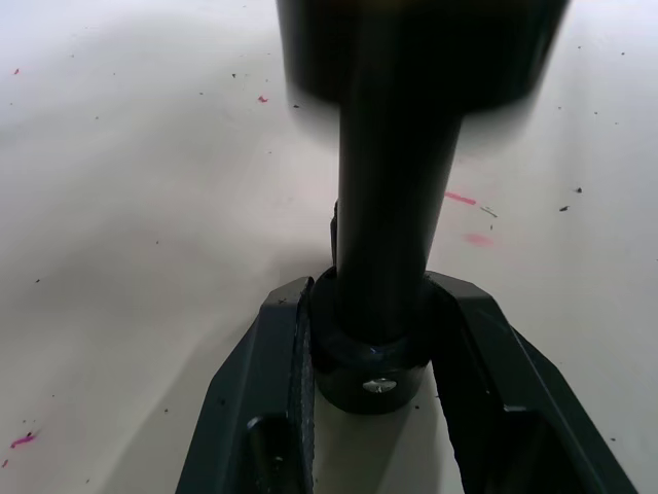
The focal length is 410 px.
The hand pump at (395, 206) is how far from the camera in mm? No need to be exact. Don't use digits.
sixty millimetres
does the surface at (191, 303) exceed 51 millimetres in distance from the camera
yes
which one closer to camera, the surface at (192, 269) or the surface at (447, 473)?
the surface at (447, 473)
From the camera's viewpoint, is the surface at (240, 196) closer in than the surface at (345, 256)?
no
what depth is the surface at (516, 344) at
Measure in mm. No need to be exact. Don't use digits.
sixty-seven millimetres
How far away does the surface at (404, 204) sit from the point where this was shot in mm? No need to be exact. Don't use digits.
sixty millimetres
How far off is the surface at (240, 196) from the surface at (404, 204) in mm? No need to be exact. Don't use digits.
ninety-two millimetres
